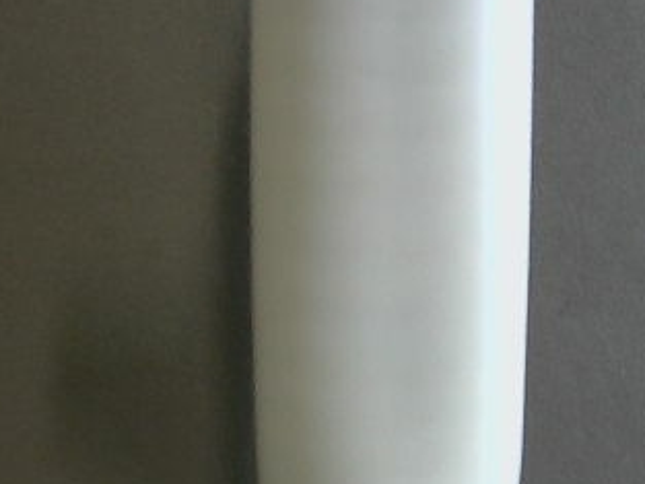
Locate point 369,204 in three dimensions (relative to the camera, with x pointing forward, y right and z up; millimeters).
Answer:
(106, 5, 4)

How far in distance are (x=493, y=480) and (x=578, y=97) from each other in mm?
116

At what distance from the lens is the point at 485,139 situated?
11.0 cm

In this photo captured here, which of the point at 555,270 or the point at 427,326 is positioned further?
the point at 555,270

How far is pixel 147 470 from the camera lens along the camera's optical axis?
20.1 centimetres

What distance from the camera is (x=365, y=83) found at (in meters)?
0.107

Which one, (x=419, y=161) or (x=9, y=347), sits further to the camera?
(x=9, y=347)

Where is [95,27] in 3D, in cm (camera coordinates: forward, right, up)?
(20.2, -4.8, 4.5)

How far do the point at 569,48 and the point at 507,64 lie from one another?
9.7 centimetres

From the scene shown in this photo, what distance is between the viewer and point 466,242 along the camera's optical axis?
0.108 m

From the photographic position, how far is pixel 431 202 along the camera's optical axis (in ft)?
0.350

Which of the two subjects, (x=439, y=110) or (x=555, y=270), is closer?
(x=439, y=110)

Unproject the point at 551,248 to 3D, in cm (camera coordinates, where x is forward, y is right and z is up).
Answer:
(20.2, 4.8, -0.1)

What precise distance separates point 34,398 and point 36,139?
0.182 feet

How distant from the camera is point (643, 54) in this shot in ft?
0.666

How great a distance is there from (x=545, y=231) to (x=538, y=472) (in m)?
0.051

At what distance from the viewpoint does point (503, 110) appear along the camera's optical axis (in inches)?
4.40

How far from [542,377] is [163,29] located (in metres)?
0.109

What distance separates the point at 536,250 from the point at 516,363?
9.2 centimetres

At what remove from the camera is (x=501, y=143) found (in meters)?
0.111

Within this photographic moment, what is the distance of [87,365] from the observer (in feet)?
0.660
